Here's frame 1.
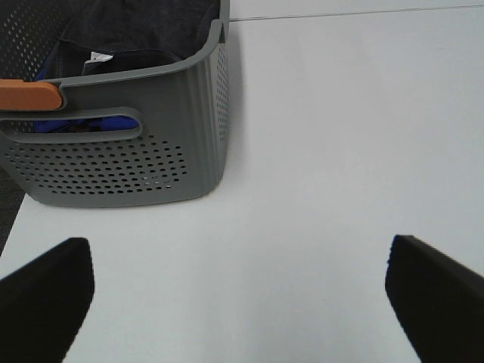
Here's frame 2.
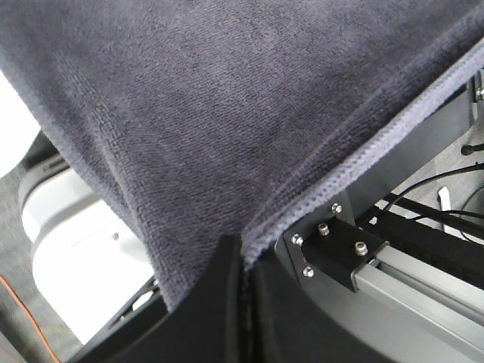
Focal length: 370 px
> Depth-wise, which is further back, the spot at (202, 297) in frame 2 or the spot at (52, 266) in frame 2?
the spot at (52, 266) in frame 2
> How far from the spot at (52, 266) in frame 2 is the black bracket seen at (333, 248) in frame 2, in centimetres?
about 33.0cm
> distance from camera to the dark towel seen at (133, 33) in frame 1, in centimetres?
about 52.5cm
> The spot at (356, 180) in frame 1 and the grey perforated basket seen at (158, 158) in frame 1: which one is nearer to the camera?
the grey perforated basket seen at (158, 158) in frame 1
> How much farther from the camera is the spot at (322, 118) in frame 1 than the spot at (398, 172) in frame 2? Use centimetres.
8.5cm
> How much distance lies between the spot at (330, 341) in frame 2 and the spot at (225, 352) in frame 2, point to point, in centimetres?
about 1.9cm
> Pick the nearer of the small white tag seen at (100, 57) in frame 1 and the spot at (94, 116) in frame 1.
the spot at (94, 116) in frame 1
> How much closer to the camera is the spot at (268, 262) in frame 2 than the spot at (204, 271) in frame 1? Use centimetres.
28.2cm
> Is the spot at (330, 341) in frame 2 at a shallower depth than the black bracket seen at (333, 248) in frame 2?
yep
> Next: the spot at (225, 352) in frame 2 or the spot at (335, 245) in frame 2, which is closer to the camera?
the spot at (225, 352) in frame 2
